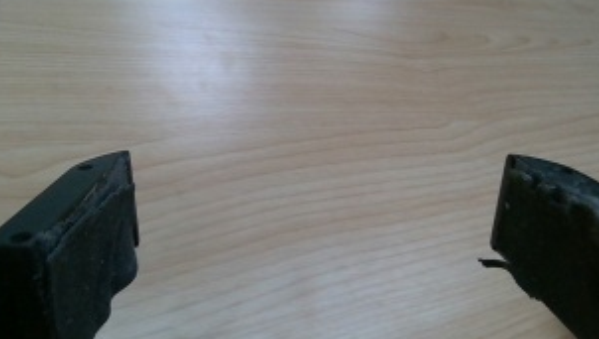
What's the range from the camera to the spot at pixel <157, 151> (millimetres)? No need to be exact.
roughly 179 mm
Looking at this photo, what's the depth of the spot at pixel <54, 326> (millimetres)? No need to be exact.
roughly 62 mm
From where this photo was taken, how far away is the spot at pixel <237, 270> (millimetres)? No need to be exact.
roughly 153 mm
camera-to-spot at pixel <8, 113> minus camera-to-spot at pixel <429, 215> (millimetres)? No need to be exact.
roughly -31 mm
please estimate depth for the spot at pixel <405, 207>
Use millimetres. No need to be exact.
roughly 199 mm
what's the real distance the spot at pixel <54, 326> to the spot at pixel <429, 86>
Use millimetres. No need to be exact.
roughly 257 mm
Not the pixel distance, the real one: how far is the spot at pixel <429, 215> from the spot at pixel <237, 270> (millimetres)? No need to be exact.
roughly 95 mm
